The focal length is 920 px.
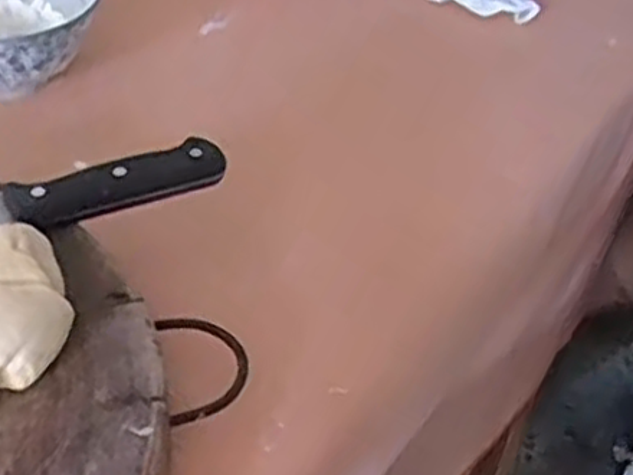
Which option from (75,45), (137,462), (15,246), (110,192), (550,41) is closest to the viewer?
(137,462)

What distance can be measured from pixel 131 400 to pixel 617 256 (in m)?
0.693

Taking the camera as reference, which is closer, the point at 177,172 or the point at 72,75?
the point at 177,172

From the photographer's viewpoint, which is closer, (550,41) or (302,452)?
(302,452)

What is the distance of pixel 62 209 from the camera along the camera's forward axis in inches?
18.03

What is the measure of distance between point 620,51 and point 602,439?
72.0 centimetres

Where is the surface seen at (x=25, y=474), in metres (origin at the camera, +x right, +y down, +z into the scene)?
(-0.111, 0.091, 0.352)

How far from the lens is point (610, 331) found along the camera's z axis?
1.461 metres

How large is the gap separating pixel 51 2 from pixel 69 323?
0.354 m

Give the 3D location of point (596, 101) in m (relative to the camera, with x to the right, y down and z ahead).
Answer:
(0.276, -0.134, 0.901)

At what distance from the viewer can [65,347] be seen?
1.319 ft

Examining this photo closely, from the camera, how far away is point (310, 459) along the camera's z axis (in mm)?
432

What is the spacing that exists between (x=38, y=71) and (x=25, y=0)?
9.8 cm

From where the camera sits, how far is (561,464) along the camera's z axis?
1.252 metres

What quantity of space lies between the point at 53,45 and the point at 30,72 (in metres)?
0.024

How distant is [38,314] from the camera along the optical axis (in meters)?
0.384

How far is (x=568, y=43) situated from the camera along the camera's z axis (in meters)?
0.797

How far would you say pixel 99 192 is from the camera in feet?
1.542

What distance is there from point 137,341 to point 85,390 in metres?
0.035

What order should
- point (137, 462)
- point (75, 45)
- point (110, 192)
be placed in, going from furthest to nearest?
point (75, 45) → point (110, 192) → point (137, 462)

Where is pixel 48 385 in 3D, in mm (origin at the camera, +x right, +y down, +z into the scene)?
(-112, 62, 386)

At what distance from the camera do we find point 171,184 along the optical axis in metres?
0.484

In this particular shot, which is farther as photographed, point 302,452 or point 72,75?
point 72,75
